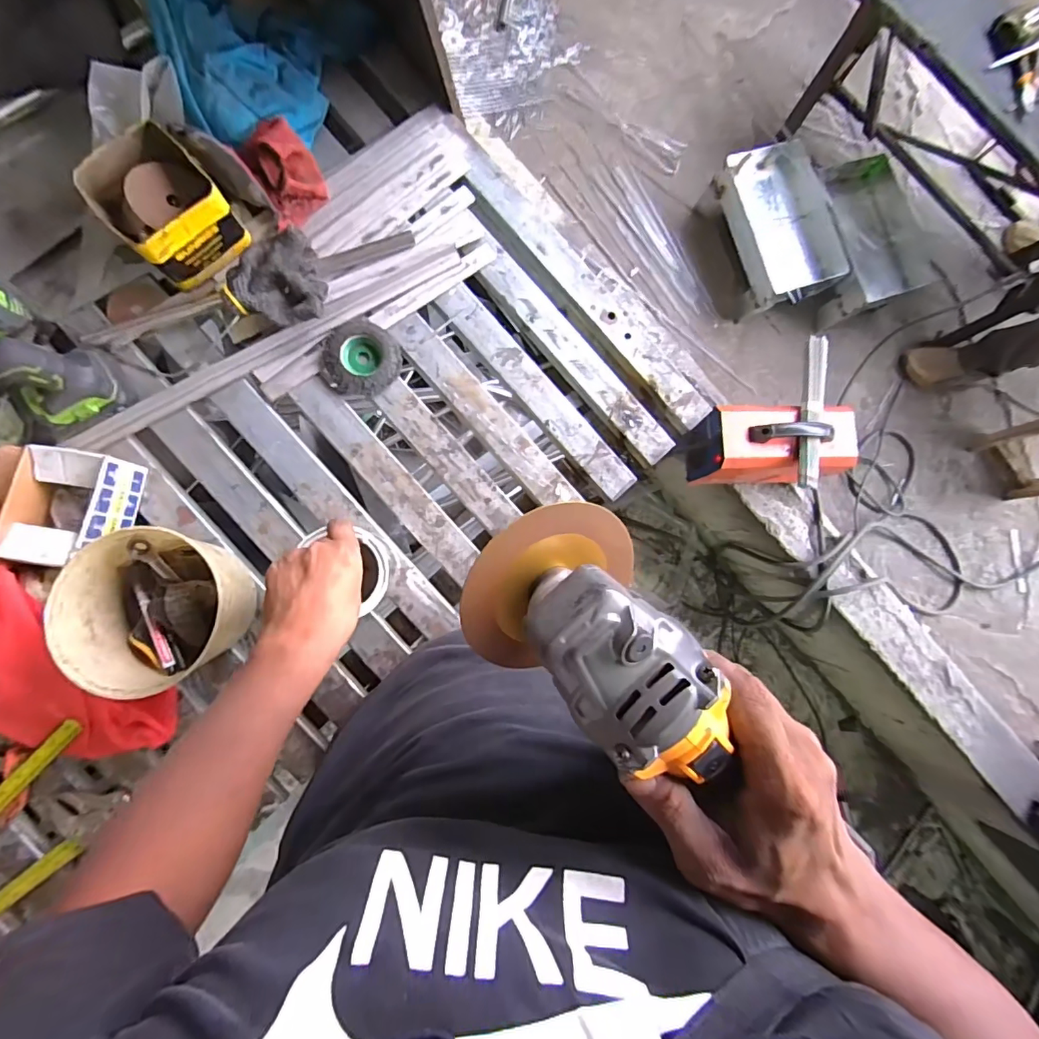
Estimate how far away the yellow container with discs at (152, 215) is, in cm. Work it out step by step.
Opposite edges: (106, 142), (223, 270)
True size ≈ 20.5 cm
Size in pixels = √((223 − 106)² + (270 − 142)²) = 173 px
Focal length ≈ 490 px
Depth = focal length × true size ÷ size in pixels = 490 × 20.5 ÷ 173 = 58.1 cm
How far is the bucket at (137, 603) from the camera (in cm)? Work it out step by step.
Opposite edges: (43, 613), (256, 613)
True size ≈ 23.9 cm
Size in pixels = 256 − 43 = 213 px
Depth = focal length × true size ÷ size in pixels = 490 × 23.9 ÷ 213 = 55.0 cm
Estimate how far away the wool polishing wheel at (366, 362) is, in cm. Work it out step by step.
Opposite edges: (320, 358), (403, 358)
True size ≈ 10.7 cm
Size in pixels = 403 − 320 = 83 px
Depth = focal length × true size ÷ size in pixels = 490 × 10.7 ÷ 83 = 63.2 cm
